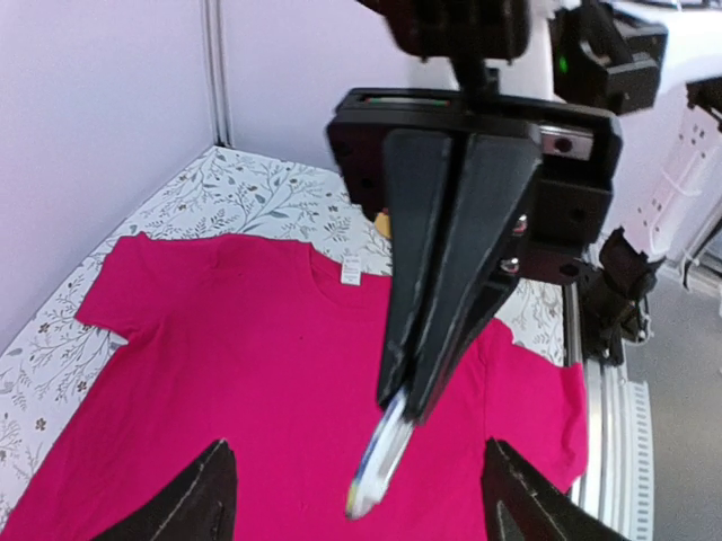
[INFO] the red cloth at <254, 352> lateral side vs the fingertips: Left
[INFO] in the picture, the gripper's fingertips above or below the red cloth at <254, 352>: Below
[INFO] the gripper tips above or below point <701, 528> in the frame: Above
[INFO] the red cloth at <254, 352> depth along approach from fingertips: 276 mm
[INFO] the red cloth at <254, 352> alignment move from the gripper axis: Left 120 mm; down 184 mm
